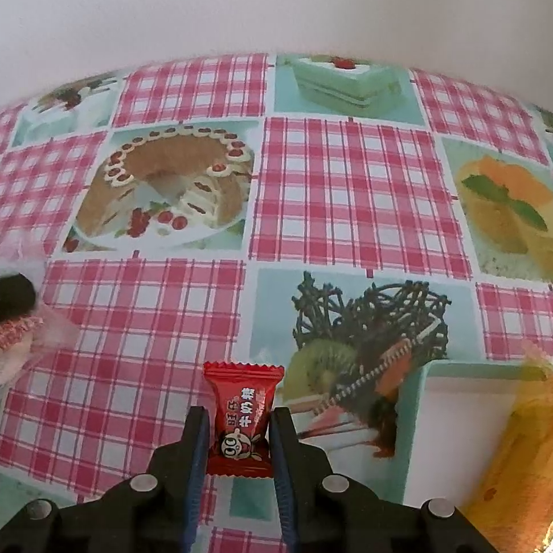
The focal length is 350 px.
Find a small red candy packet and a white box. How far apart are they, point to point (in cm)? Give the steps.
Small red candy packet: pixel (241, 419), depth ~ 11.4 cm
White box: pixel (451, 408), depth ~ 12.6 cm
Offset in the image plane ~ 9.0 cm
Depth offset = 12.6 - 11.4 = 1.2 cm
Straight-line distance = sqrt(offset in the image plane**2 + depth offset**2) = sqrt(9.0**2 + 1.2**2) = 9.1 cm
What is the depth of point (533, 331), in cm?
13.6
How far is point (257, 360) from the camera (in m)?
0.151
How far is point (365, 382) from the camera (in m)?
0.141
